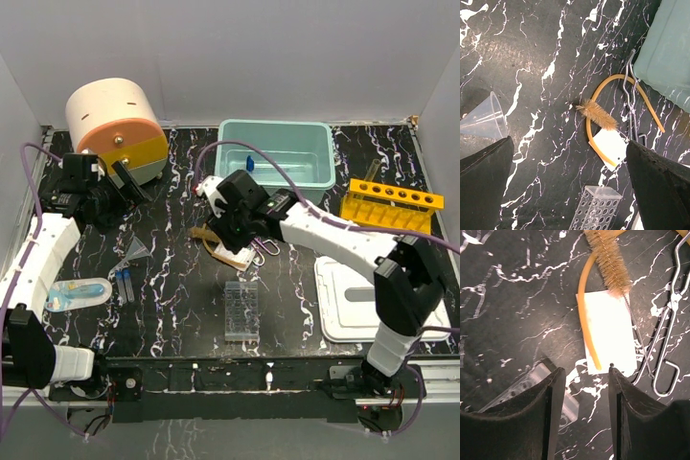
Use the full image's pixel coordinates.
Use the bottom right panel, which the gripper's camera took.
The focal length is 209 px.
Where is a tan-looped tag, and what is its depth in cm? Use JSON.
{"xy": [608, 333], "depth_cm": 24.5}
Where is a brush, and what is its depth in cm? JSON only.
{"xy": [608, 258], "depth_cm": 20.4}
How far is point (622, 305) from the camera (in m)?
0.237
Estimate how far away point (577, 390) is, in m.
0.271
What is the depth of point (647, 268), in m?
0.231
